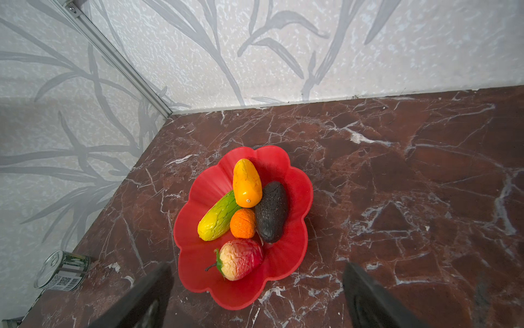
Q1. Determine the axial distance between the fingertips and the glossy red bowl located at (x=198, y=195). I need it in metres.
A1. 0.253 metres

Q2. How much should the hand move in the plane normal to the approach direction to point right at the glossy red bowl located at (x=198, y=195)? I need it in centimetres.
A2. left by 11.2 centimetres, then down by 13.7 centimetres

